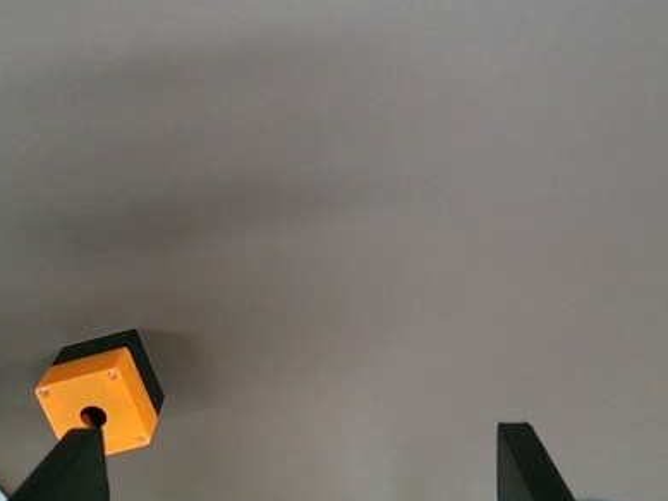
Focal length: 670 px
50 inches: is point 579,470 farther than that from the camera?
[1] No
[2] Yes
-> 1
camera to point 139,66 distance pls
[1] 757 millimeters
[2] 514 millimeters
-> 2
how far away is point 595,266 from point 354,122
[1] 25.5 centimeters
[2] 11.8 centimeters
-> 1
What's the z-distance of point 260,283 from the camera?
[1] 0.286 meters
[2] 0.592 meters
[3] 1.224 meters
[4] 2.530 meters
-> 2
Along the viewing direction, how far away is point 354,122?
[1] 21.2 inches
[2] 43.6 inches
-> 1
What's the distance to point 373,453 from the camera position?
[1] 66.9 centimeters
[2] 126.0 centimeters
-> 1
